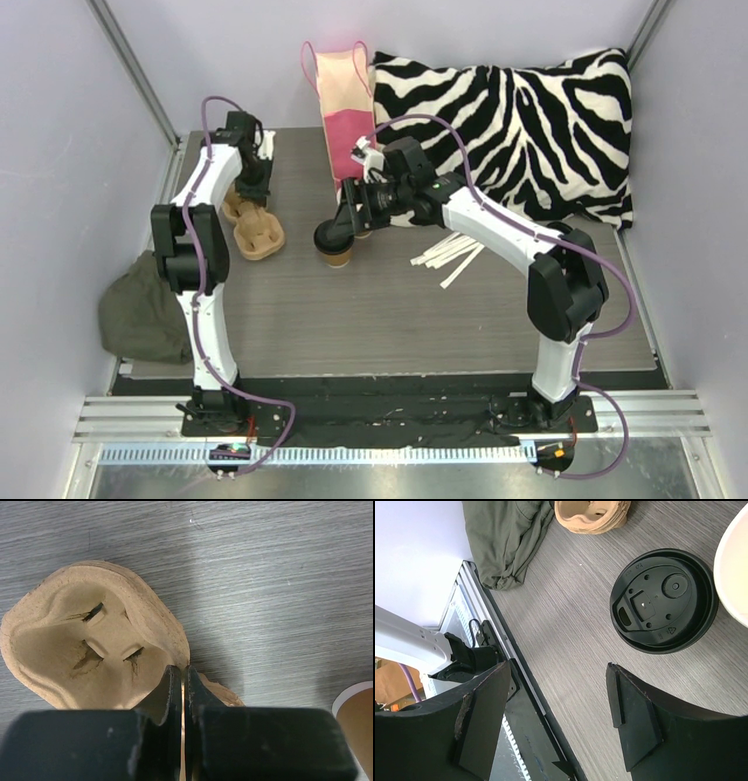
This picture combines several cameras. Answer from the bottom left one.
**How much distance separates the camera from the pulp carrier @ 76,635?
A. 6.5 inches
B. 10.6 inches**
A.

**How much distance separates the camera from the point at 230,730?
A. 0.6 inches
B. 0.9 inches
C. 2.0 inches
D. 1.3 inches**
D.

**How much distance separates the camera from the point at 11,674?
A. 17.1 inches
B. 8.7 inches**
B.

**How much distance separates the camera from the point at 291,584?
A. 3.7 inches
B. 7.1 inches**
B.

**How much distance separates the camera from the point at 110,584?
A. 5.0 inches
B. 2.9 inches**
A.

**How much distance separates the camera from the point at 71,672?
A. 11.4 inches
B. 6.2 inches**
B.

